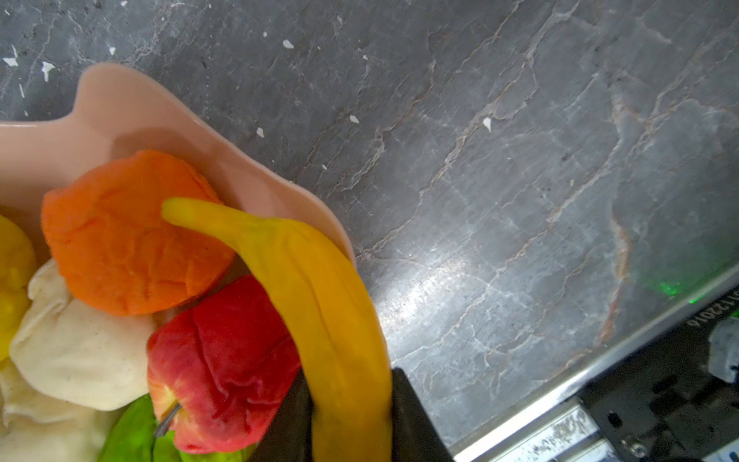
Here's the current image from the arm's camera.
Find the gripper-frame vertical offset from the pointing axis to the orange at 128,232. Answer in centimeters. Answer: up 4.5 cm
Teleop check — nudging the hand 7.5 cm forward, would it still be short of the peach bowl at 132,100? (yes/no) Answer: no
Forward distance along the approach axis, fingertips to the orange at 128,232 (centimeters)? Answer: 2.4 cm
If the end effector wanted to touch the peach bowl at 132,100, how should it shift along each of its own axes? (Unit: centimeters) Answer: left 8.6 cm / up 8.5 cm / forward 5.3 cm
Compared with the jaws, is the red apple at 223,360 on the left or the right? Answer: left
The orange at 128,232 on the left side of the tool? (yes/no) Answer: yes
